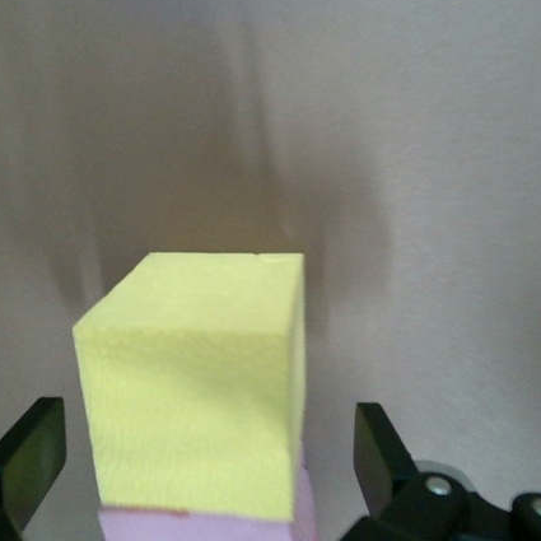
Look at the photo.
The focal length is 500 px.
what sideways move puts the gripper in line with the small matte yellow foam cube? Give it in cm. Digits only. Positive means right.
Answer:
-0.2
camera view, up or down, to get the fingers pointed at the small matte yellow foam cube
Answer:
up
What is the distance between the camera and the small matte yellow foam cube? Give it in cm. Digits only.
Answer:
12.3
